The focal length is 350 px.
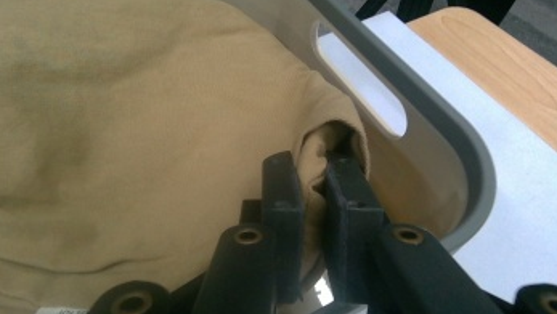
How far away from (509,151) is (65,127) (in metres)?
0.262

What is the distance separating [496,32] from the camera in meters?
0.333

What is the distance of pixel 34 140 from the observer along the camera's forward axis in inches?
5.95

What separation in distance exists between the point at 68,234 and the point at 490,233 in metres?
0.217

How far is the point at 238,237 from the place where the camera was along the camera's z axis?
0.071m

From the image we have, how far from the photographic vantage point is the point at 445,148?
13.8 centimetres

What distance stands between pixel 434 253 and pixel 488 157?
0.246 feet

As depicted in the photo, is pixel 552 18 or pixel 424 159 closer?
pixel 424 159

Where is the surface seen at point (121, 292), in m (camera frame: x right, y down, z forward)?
(-0.027, 0.023, 0.058)

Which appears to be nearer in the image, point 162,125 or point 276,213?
point 276,213

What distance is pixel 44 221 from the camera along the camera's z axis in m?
0.141

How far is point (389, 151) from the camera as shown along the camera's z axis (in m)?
0.175

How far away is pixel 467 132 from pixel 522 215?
11.6 cm

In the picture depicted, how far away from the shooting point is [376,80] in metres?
0.263

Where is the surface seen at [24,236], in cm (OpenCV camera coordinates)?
(-10.0, 3.1, 13.5)

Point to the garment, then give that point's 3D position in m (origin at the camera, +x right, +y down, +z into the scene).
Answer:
(97, 114), at (-0.086, -0.020, 0.164)

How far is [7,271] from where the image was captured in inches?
5.13

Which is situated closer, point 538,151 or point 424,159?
point 424,159
